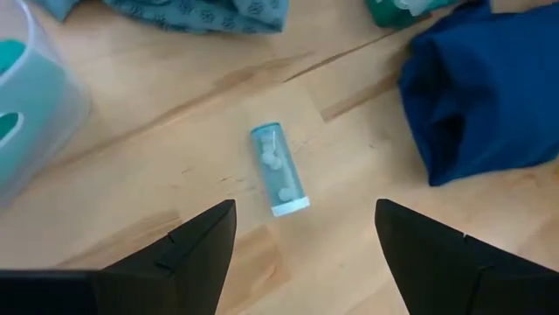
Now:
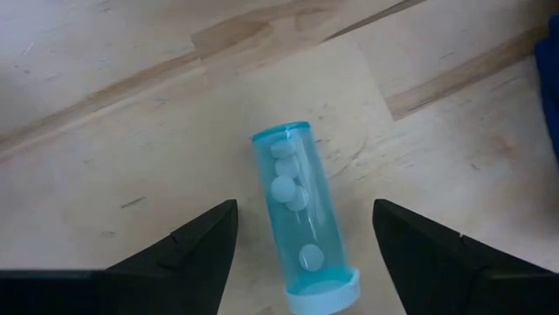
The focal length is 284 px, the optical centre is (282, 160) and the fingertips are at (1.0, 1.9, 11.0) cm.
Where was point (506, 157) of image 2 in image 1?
[389, 140]
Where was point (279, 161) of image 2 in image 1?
[264, 144]
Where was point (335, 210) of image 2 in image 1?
[296, 169]
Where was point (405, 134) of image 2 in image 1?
[332, 129]
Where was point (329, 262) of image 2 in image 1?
[294, 195]
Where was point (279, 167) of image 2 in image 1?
[265, 147]
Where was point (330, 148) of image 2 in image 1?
[290, 139]
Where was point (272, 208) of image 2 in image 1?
[263, 170]
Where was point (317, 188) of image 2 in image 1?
[285, 157]
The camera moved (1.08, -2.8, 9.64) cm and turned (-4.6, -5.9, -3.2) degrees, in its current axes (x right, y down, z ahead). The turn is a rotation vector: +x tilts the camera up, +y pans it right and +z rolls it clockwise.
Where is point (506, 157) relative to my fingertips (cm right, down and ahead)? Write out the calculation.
Match in image 1: (389, 140)
Lens distortion: small
Without the rotation = (389, 140) rotated by (4.6, 5.9, 3.2) degrees = (427, 123)
Shift in x = 427 - 506 = -79 px
Pixels from centre = 427 - 282 = 145 px
Depth = (focal length * move right - pixels from centre * move ahead) / shift = (284 * 1.08 - 145 * 9.64) / (-79) = (306.72 - 1397.8) / (-79) = -1091.08 / (-79) = 13.8 cm
Right of the camera = (x - centre x) * depth / focal length = (506 - 282) * 13.8 / 284 = 10.9 cm
Down from the camera = (y - centre y) * depth / focal length = (157 - 160) * 13.8 / 284 = -0.1 cm
From the fingertips = (right, down, depth) - fingertips = (10.9, -0.1, 13.8) - (1.0, 1.9, 11.0) = (9.9, -2.0, 2.8) cm
Between the fingers? no
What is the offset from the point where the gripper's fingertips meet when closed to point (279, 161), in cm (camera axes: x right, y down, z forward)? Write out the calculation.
Match in image 1: (264, 144)
Lens distortion: small
Without the rotation = (264, 144) rotated by (4.6, 5.9, 3.2) degrees = (295, 121)
Shift in y = 121 - 161 = -40 px
Pixels from centre = 121 - 160 = -39 px
Depth = (focal length * move down - pixels from centre * move ahead) / shift = (284 * (-2.8) - (-39) * 9.64) / (-40) = (-795.2 - (-375.96)) / (-40) = -419.24 / (-40) = 10.5 cm
Right of the camera = (x - centre x) * depth / focal length = (279 - 282) * 10.5 / 284 = -0.1 cm
Down from the camera = (y - centre y) * depth / focal length = (161 - 160) * 10.5 / 284 = 0.0 cm
From the fingertips = (right, down, depth) - fingertips = (-0.1, 0.0, 10.5) - (1.0, 1.9, 11.0) = (-1.1, -1.9, -0.5) cm
Between the fingers? no
